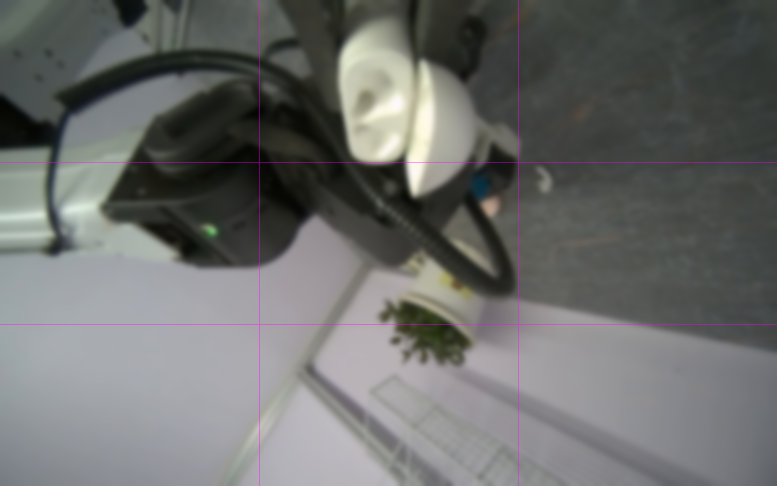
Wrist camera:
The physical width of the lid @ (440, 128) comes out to 0.7 in.
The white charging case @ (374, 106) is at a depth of 2.9 in.
